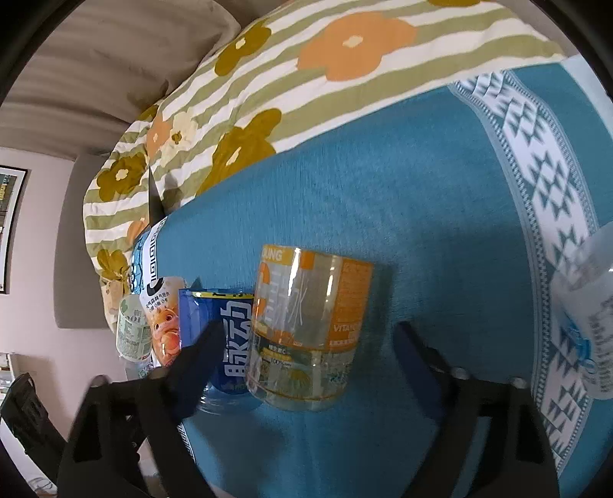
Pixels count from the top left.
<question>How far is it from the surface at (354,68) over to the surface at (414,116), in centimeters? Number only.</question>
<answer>36.6</answer>
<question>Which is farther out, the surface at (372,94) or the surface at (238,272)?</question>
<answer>surface at (372,94)</answer>
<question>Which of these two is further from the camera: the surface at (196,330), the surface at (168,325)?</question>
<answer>surface at (168,325)</answer>
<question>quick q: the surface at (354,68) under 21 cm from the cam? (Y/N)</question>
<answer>N</answer>
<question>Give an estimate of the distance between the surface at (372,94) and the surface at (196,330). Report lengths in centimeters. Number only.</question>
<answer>44.1</answer>
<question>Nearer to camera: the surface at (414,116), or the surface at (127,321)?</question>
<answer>surface at (414,116)</answer>
